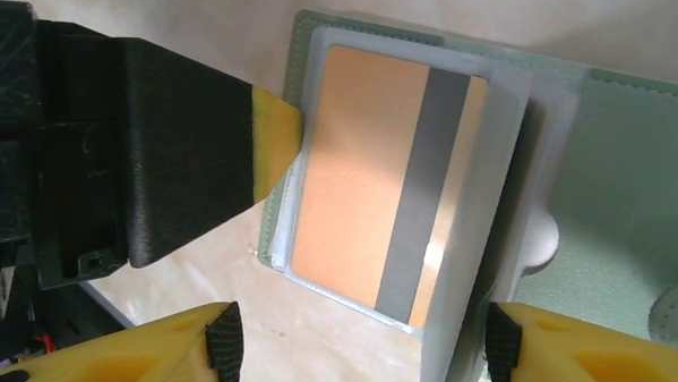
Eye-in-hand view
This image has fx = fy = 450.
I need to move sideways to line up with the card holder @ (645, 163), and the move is 3.0 inches right.
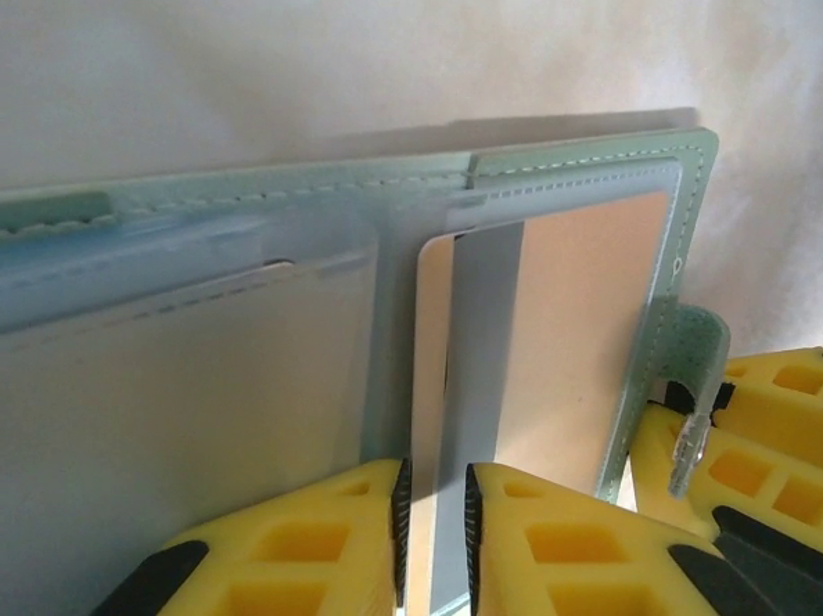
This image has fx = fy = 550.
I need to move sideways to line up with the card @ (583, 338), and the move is 1.1 inches right.
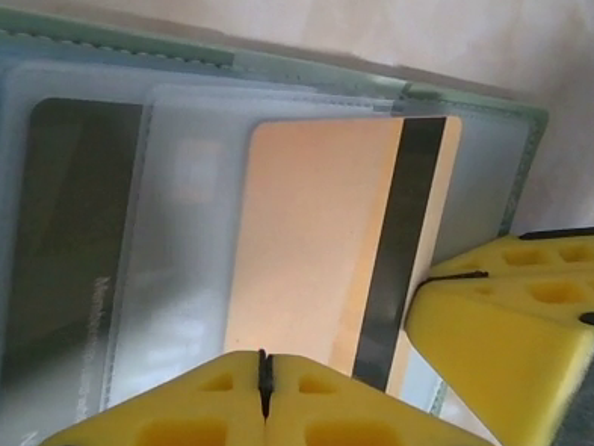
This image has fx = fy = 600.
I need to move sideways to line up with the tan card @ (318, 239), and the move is 0.4 inches right.
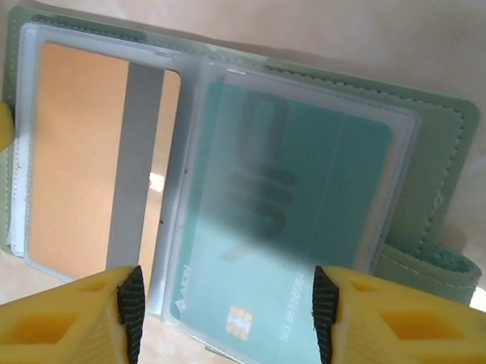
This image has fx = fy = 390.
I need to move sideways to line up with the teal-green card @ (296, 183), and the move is 0.8 inches right.
